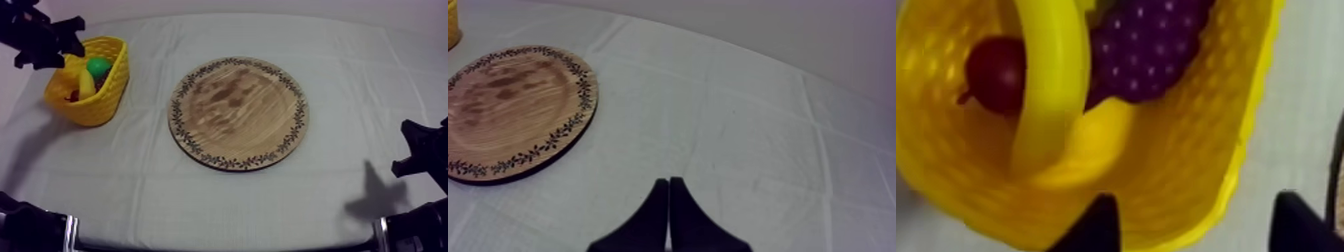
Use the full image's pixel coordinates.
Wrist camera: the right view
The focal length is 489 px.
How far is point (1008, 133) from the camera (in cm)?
29.9
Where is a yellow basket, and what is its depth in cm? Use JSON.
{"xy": [1266, 54], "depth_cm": 25.3}
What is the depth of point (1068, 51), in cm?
26.2
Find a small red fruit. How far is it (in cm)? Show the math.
Position in the image: (995, 73)
Opposite edges: (989, 110), (1001, 36)
Apparent size = √((1001 - 989)² + (110 - 36)²) = 75 px
Physical size ≈ 4.6 cm
Depth = focal length × physical size / apparent size = 489 × 4.6 / 75 = 30.0 cm
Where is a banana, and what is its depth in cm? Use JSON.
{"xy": [1053, 67], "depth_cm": 25.7}
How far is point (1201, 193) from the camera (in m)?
0.25
